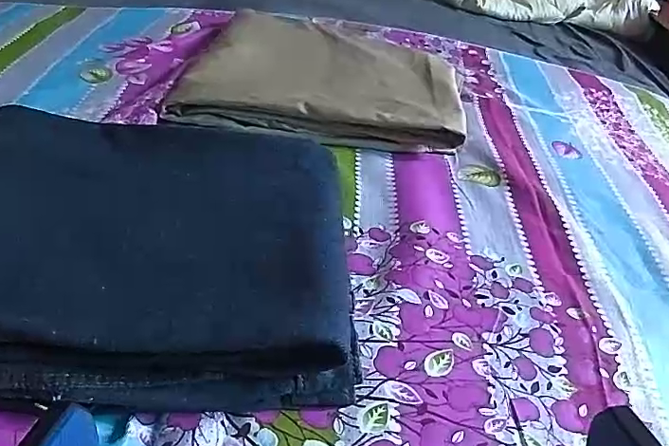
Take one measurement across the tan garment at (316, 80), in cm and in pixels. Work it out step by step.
True size ≈ 30.3 cm
Edge pixels: (194, 63), (461, 101)
Size in pixels = √((461 - 194)² + (101 - 63)²) = 270 px
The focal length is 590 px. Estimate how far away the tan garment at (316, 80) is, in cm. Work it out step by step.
Depth = focal length · true size / size in pixels = 590 · 30.3 / 270 = 66.2 cm
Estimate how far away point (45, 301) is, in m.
0.291
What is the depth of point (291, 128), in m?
0.573
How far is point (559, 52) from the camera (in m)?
1.025
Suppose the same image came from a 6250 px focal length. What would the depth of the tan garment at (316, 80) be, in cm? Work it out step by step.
Depth = focal length · true size / size in pixels = 6250 · 30.3 / 270 = 701.4 cm
